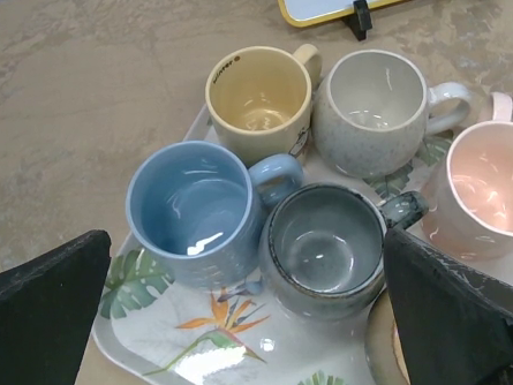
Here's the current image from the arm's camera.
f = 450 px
Query: Suppose the off-white cup seen at (259, 87) leans over sideways onto the pink cup seen at (500, 190). Which side of the off-white cup seen at (259, 87) should be propped, left or right, camera's view?
Result: right
Query: To line the pink cup seen at (500, 190) up horizontally with the off-white cup seen at (259, 87) in the image, which way should it slide, right or left?
Result: left
Query: If the photo is rotated 90 degrees clockwise, which ends up farther right: the pink cup seen at (500, 190) or the off-white cup seen at (259, 87)?
Result: the off-white cup
